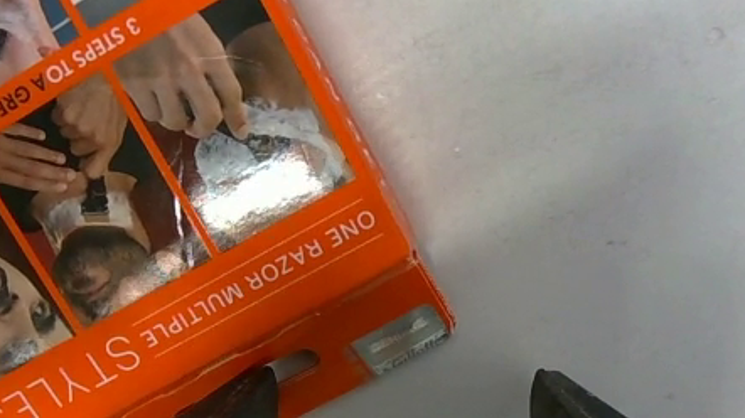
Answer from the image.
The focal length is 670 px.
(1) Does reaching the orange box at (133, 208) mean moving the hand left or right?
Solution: left
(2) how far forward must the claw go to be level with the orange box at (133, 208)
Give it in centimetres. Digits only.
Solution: 1
